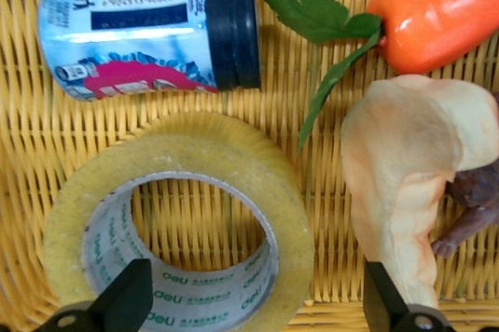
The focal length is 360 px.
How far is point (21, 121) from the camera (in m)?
0.184
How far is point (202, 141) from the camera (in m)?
0.139
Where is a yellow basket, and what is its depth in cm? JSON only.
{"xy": [43, 134], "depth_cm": 18.7}
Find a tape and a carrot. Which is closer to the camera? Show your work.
Tape: at (217, 314), depth: about 17.7 cm
Carrot: at (438, 11), depth: about 14.4 cm
Depths: 14.4 < 17.7
Closer: carrot
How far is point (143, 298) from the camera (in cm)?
14.3
